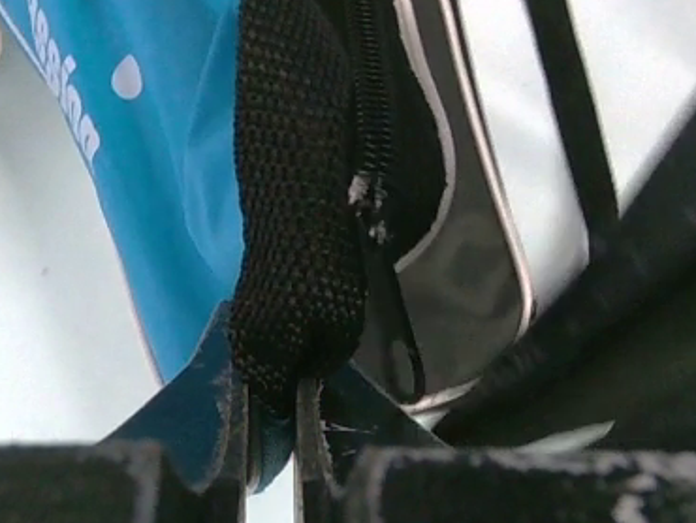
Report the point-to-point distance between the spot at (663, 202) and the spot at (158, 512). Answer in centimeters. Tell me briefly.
7.2 centimeters or so.
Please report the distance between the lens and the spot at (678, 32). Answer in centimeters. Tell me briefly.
Roughly 37.1 centimeters.
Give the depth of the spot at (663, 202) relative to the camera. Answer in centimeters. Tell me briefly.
8.8 centimeters, roughly.
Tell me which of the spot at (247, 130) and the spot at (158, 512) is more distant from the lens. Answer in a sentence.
I think the spot at (247, 130).
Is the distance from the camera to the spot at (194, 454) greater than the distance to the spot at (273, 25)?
No
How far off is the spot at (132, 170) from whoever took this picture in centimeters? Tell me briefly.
Approximately 16.3 centimeters.
